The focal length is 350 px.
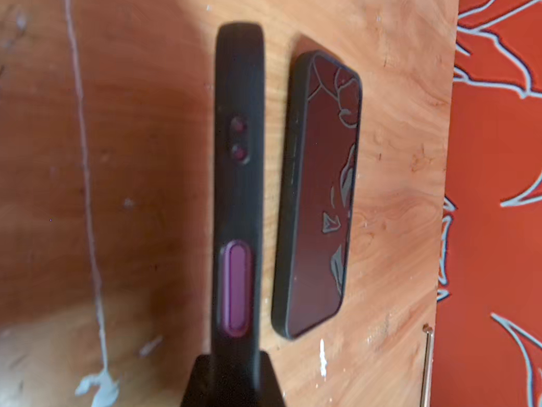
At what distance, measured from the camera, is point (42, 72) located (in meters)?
0.088

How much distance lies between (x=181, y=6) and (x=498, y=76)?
60.9 centimetres

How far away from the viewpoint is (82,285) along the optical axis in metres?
0.106

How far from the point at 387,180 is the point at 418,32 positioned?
0.158 meters

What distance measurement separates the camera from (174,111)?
0.128 m

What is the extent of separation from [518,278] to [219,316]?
0.651 metres

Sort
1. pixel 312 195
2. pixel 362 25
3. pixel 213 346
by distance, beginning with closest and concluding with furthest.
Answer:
pixel 213 346 < pixel 312 195 < pixel 362 25

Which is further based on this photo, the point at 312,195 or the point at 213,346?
the point at 312,195

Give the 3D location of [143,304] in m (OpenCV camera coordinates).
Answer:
(-0.047, 0.034, 0.127)

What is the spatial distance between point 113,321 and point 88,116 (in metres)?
0.065

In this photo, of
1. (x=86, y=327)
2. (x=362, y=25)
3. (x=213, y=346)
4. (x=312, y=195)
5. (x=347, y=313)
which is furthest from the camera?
(x=347, y=313)

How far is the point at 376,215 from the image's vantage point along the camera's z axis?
324 mm

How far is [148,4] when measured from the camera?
0.370 ft

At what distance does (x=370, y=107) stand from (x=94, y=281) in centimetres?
24.5

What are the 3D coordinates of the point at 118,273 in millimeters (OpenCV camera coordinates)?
(-53, 22, 116)

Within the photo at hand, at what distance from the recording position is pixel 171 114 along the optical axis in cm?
12.7

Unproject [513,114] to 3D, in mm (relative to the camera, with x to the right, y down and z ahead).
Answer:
(362, -130, 579)

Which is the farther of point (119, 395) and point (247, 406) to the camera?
point (119, 395)

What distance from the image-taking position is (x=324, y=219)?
21.6 centimetres

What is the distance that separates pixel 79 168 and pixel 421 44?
0.393 m

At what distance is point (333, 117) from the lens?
0.210 m

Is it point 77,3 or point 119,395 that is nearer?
point 77,3

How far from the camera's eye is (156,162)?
124 mm
